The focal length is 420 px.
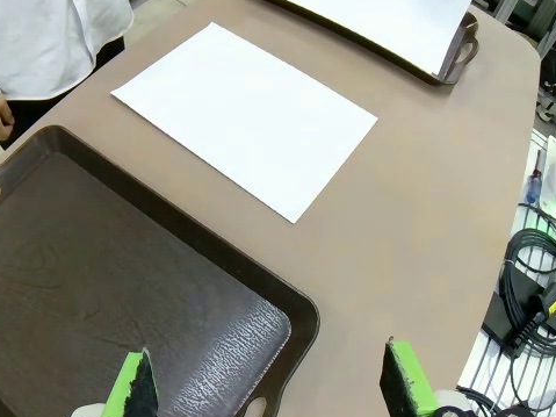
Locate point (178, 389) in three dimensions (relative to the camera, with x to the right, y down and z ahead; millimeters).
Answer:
(-90, 167, 355)

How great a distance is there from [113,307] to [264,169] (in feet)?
0.75

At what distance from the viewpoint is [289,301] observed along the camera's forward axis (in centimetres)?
40.0

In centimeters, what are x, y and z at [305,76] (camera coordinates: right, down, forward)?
(4.1, -18.6, 57.5)

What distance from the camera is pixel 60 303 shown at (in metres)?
0.37

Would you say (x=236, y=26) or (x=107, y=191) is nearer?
(x=107, y=191)

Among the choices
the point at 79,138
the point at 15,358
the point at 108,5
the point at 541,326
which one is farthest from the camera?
the point at 108,5

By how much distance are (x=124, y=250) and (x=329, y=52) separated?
1.366 feet

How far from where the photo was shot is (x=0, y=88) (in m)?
0.58

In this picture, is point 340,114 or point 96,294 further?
point 340,114

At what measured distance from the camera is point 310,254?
0.45 metres

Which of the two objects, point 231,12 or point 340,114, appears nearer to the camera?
point 340,114

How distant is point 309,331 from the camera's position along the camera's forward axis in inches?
15.22

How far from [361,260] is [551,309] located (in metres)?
0.40

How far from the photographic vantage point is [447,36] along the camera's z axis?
0.69m

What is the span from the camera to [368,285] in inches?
17.51

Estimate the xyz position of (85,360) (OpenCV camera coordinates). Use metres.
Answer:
(-0.181, 0.143, 0.351)

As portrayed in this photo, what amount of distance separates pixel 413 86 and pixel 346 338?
400mm

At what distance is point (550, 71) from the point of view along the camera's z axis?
181.0 centimetres

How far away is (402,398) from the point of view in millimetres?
115

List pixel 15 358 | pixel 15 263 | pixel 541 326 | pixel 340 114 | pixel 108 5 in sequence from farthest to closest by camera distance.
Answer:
pixel 108 5 → pixel 541 326 → pixel 340 114 → pixel 15 263 → pixel 15 358

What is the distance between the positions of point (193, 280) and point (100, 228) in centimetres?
11.5

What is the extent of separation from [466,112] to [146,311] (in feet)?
1.77
